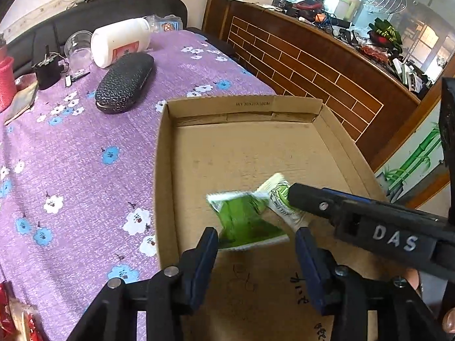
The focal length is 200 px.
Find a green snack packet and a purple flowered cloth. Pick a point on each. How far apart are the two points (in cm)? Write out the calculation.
Green snack packet: pixel (239, 210), depth ≈ 14.0 cm
Purple flowered cloth: pixel (104, 213), depth ≈ 14.1 cm
Gap across the image ≈ 12.4 cm
Depth gap = 14.1 - 14.0 = 0.1 cm
Total distance = √(gap across the image² + depth gap²) = √(12.4² + 0.1²) = 12.4 cm
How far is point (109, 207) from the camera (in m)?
0.146
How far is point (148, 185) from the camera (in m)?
0.171
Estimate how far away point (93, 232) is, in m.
0.128
